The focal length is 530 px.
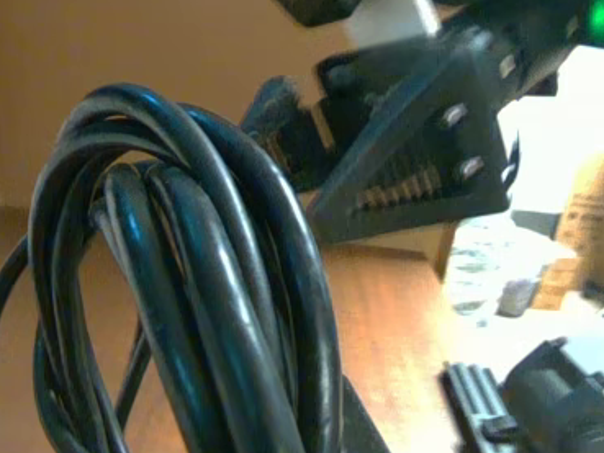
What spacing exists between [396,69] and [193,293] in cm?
18.3

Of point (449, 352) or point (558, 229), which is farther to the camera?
point (558, 229)

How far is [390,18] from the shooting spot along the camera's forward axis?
0.771 feet

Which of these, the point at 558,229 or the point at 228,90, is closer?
the point at 228,90

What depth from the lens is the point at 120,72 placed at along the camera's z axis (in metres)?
0.877

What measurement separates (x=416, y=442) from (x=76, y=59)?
770 mm

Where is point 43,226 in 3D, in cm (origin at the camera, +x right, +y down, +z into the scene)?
(-5.6, 0.0, 11.5)

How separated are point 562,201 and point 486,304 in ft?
2.342

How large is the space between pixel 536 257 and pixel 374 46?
2.455 metres

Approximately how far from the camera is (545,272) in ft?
8.416

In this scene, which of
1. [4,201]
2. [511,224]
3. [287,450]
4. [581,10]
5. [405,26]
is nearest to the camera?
[287,450]

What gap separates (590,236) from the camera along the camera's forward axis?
269.3 centimetres

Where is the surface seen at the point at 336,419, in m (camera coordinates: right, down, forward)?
(0.005, 0.026, 0.072)

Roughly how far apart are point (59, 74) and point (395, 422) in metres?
0.751

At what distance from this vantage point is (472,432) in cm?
56.7

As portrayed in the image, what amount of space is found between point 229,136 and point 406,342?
68.5 cm

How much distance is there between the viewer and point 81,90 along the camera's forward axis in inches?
35.05

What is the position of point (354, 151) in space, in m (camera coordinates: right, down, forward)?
(0.019, -0.027, 0.189)

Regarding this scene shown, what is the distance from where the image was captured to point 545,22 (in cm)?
25.8

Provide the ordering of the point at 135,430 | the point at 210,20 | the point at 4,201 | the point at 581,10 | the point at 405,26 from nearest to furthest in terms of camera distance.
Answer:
1. the point at 405,26
2. the point at 581,10
3. the point at 135,430
4. the point at 210,20
5. the point at 4,201

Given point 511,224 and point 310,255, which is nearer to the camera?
point 310,255

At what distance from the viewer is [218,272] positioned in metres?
0.071

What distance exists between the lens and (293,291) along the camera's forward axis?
0.079 meters
